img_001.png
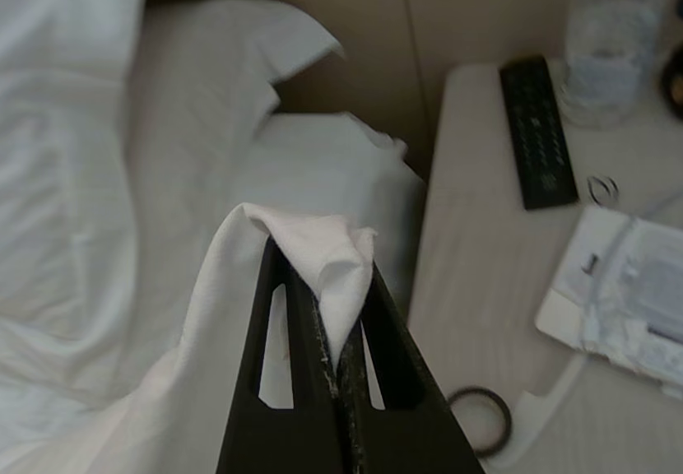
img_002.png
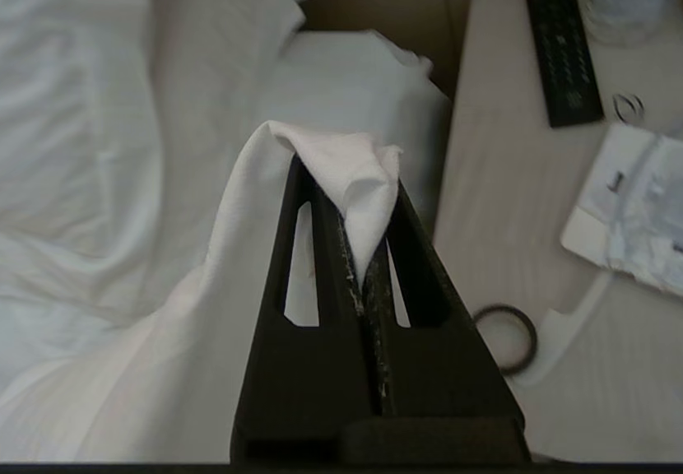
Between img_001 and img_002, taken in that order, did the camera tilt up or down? Down.
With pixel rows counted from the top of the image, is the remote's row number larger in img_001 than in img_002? Yes.
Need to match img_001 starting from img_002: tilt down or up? Up.
